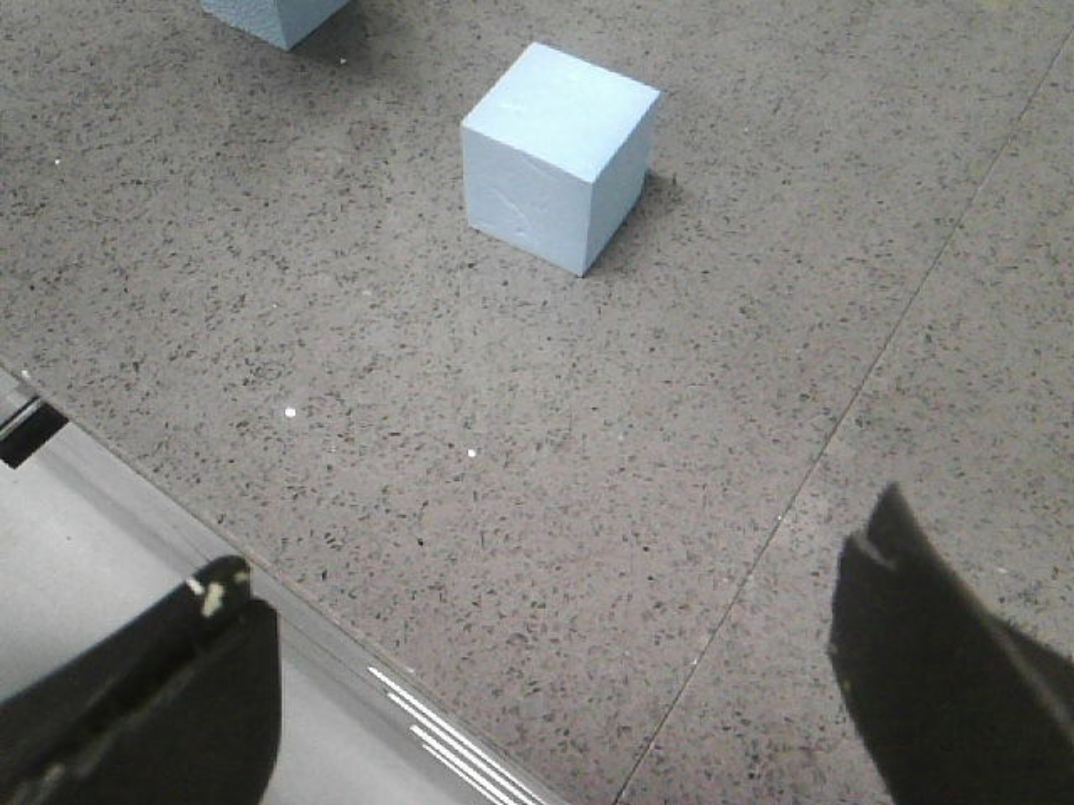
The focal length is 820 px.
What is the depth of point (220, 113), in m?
0.409
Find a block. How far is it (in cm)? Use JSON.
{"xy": [557, 141], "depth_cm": 32.0}
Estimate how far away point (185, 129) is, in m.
0.403
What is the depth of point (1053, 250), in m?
0.376
